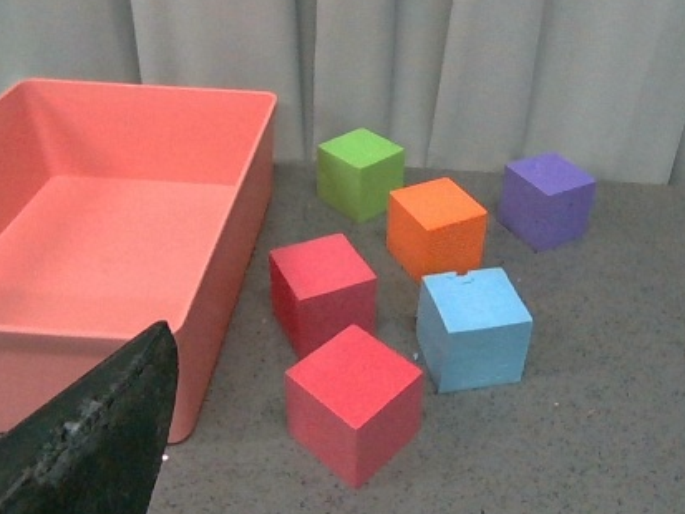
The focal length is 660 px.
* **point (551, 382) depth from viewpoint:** 47.2 centimeters
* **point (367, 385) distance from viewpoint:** 39.0 centimeters
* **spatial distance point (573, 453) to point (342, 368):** 16.2 centimeters
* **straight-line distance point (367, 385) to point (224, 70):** 41.9 centimeters
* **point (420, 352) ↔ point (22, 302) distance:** 31.5 centimeters
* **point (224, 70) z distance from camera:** 68.3 centimeters
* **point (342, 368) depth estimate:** 39.9 centimeters
